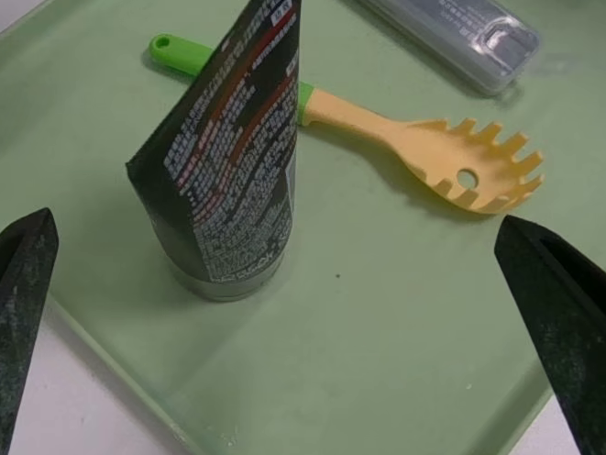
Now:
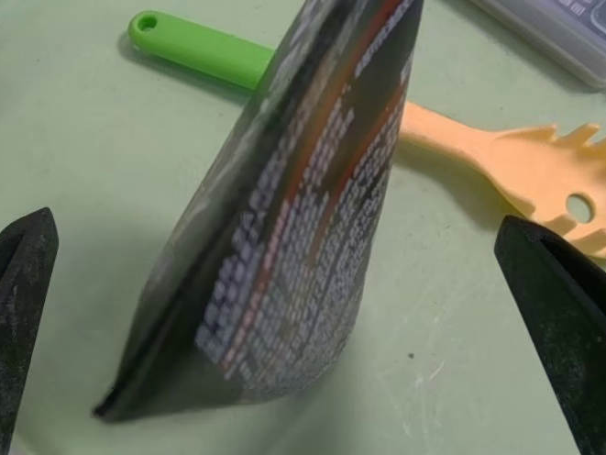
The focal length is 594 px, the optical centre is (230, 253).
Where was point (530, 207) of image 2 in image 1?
[423, 174]
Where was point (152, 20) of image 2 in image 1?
[166, 40]
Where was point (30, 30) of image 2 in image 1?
[80, 46]
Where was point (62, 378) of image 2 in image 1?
[95, 281]
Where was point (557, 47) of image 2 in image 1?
[458, 64]
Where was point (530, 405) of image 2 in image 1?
[419, 311]
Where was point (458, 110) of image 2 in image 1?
[384, 108]
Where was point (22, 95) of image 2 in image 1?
[73, 92]
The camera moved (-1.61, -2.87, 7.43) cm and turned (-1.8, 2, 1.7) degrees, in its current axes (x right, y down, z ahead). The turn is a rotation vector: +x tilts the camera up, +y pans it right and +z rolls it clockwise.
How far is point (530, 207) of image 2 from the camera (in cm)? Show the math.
In image 1: (423, 174)
Lens distortion: small
Without the rotation = (423, 174) rotated by (1.8, -2, -1.7) degrees = (399, 150)
Parallax in x = 399 - 530 = -131 px
Pixels from centre = 399 - 230 = 169 px
Depth = (focal length × move right - pixels from centre × move ahead) / parallax = (594 × (-1.61) - 169 × 7.43) / (-131) = (-956.34 - 1255.67) / (-131) = -2212.01 / (-131) = 16.9 cm
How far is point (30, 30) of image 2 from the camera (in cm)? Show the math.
In image 1: (80, 46)
Lens distortion: small
Without the rotation = (80, 46) rotated by (1.8, -2, -1.7) degrees = (49, 28)
Parallax in x = 49 - 30 = 19 px
Pixels from centre = 49 - 230 = -181 px
Depth = (focal length × move right - pixels from centre × move ahead) / parallax = (594 × (-1.61) - (-181) × 7.43) / 19 = (-956.34 - (-1344.83)) / 19 = 388.49 / 19 = 20.4 cm
